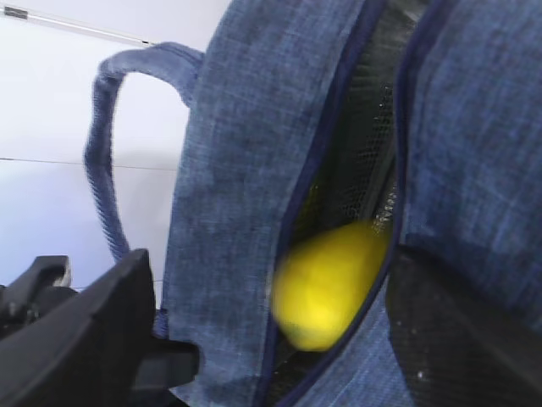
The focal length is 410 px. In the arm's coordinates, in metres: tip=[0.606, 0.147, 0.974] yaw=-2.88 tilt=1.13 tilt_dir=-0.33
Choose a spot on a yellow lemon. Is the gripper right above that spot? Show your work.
Yellow lemon: pixel (326, 284)
Spot straight below the gripper: (314, 272)
Offset right in the picture ≈ 0.004 m
Offset up in the picture ≈ -0.004 m
Picture right, in the arm's axes = (cos(yaw), sin(yaw)) = (cos(-2.88), sin(-2.88)) = (-0.966, -0.259)
Picture up, in the arm's axes = (-sin(yaw), cos(yaw)) = (0.259, -0.966)
Move = offset right · picture right + offset up · picture up = 0.004 · (-0.966, -0.259) + (-0.004) · (0.259, -0.966) = (-0.005, 0.003) m
Goal = tip + move = (0.606, 0.147) + (-0.005, 0.003) = (0.601, 0.150) m
Distance to move = √((-0.005)² + 0.003²) = 0.006 m
Lined up (within 0.02 m)? 0.006 < 0.02, so yes
